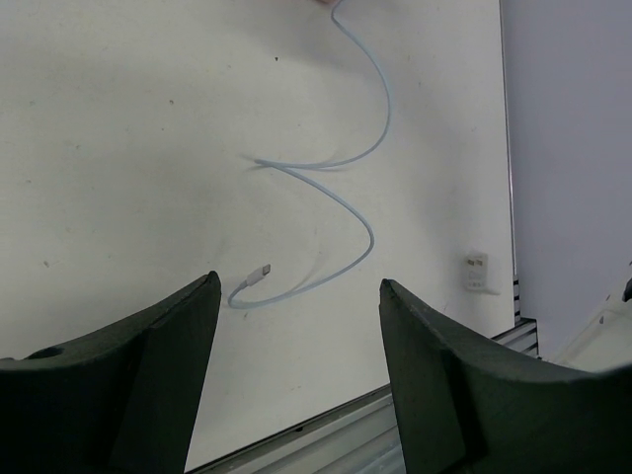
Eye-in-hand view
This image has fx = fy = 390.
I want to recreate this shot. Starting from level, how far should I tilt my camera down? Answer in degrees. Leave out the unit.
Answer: 49
